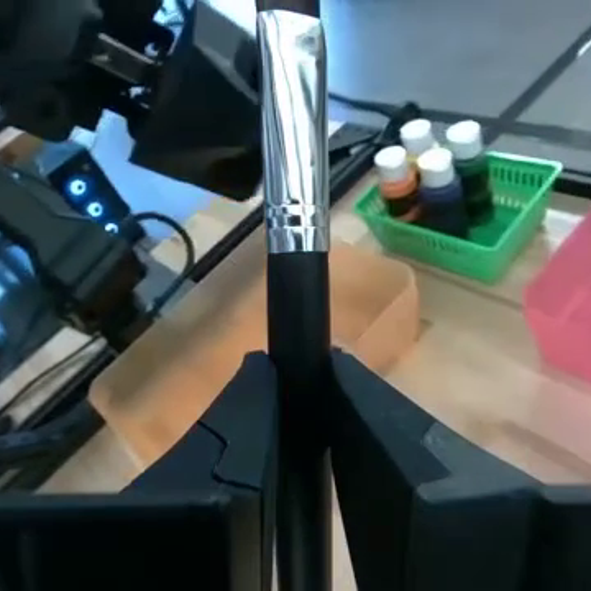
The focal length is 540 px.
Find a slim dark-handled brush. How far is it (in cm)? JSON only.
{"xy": [293, 89], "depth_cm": 9.9}
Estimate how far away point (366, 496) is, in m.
0.08
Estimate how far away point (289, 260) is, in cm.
9.8
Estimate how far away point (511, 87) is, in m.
2.11
